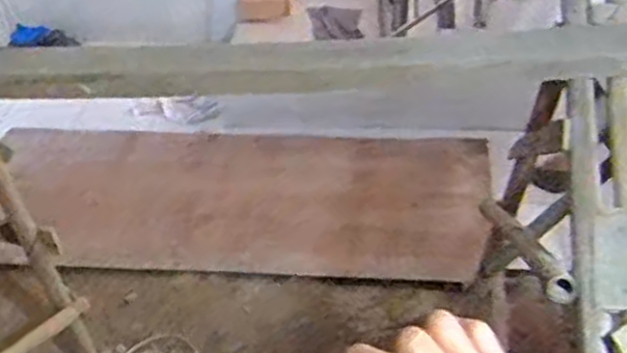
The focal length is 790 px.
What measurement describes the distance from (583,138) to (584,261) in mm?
371

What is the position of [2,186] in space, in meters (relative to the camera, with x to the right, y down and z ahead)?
(-0.965, 0.029, 2.549)

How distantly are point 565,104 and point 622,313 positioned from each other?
624 millimetres

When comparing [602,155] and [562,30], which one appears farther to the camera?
[562,30]

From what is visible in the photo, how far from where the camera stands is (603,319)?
1129 millimetres

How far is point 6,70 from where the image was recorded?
1641 millimetres

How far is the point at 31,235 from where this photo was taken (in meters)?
2.672

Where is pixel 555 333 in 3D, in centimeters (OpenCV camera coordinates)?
(82.2, 53.3, 264.5)

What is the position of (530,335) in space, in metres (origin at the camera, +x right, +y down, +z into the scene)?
(0.753, 0.552, 2.707)

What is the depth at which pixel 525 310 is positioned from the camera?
268.7 centimetres

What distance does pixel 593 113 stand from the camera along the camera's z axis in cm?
153.3

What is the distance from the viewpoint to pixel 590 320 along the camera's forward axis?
113.7 centimetres

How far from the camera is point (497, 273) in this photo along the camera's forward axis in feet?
8.705

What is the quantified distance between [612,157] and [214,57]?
2.701 ft

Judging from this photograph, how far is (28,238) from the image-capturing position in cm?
270.4

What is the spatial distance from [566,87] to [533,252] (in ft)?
1.384

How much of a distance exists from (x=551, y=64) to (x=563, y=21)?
0.173m

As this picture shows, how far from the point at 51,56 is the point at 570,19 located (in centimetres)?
111.7

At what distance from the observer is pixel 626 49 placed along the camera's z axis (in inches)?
62.50
